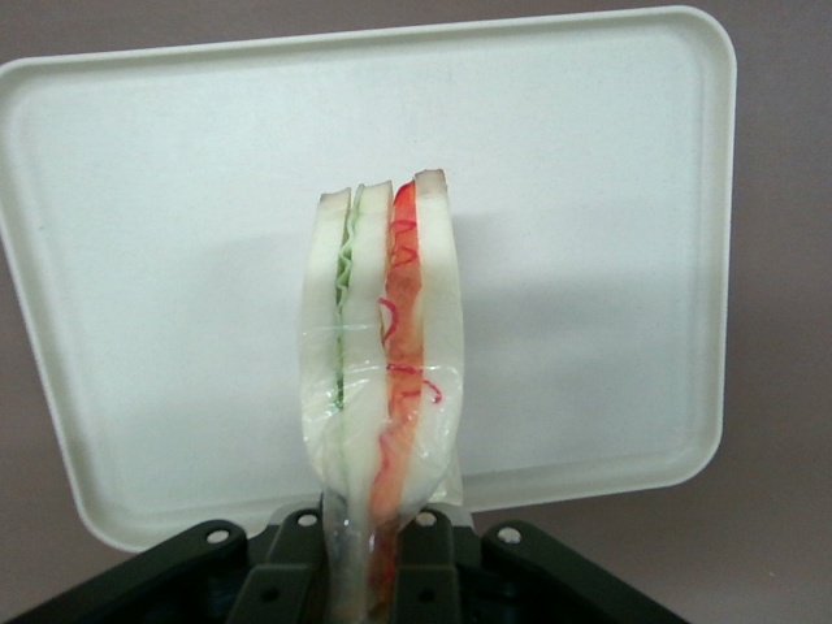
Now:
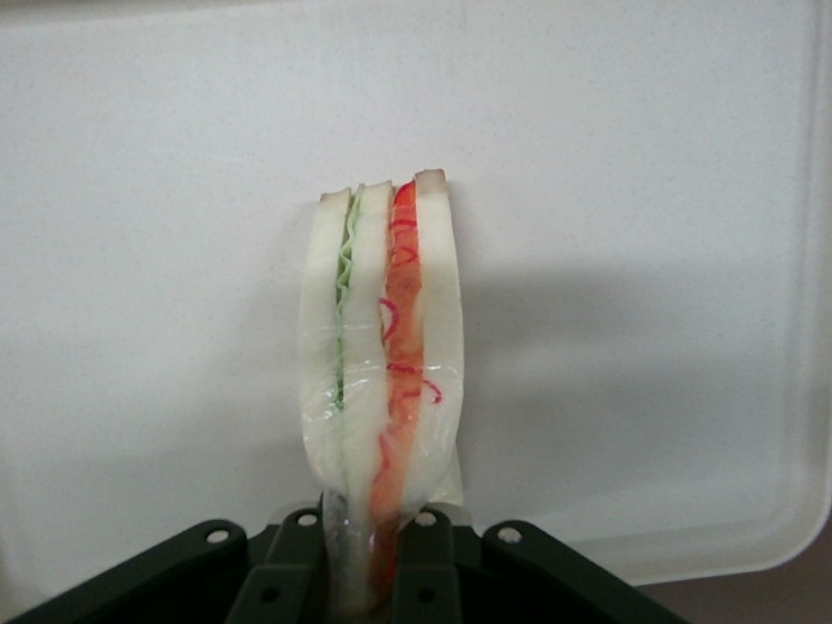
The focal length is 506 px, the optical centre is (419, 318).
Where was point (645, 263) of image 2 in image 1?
[583, 254]
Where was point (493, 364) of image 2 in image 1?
[471, 330]
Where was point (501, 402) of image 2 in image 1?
[477, 358]
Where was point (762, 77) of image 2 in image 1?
[664, 120]
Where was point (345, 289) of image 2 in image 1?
moved
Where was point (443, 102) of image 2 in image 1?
[435, 135]
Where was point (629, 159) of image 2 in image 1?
[571, 177]
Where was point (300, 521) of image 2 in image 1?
on the gripper
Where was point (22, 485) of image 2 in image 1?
[113, 424]
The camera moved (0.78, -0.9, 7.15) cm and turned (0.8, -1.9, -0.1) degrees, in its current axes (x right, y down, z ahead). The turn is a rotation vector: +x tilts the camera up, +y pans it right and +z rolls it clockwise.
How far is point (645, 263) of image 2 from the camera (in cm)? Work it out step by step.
In image 1: (583, 254)
Lens distortion: small
With the camera's turn undone = (583, 254) rotated by (-0.8, 1.9, 0.1) degrees = (602, 261)
Parallax in x = 602 - 645 = -43 px
Pixels from centre = 602 - 419 = 183 px
Depth = (focal length * move right - pixels from centre * move ahead) / parallax = (506 * 0.78 - 183 * 7.15) / (-43) = (394.68 - 1308.45) / (-43) = -913.77 / (-43) = 21.3 cm
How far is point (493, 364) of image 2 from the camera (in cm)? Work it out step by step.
In image 1: (471, 330)
Lens distortion: small
With the camera's turn undone = (471, 330) rotated by (-0.8, 1.9, 0.1) degrees = (488, 337)
Parallax in y = 337 - 364 = -27 px
Pixels from centre = 337 - 318 = 19 px
Depth = (focal length * move down - pixels from centre * move ahead) / parallax = (506 * (-0.9) - 19 * 7.15) / (-27) = (-455.4 - 135.85) / (-27) = -591.25 / (-27) = 21.9 cm
